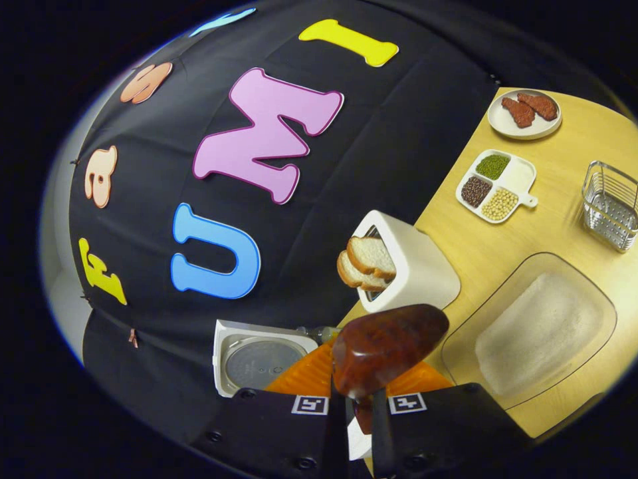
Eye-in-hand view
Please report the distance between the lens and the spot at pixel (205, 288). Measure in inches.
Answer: Somewhere near 24.4 in.
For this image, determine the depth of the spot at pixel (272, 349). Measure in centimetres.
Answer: Its depth is about 37.2 cm.
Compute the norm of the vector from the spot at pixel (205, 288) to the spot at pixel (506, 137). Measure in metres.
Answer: Just about 0.960 m.
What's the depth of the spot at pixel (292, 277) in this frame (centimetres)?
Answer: Maybe 64.6 cm.
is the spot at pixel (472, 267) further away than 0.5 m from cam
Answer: No.
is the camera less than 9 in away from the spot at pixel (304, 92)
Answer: No.
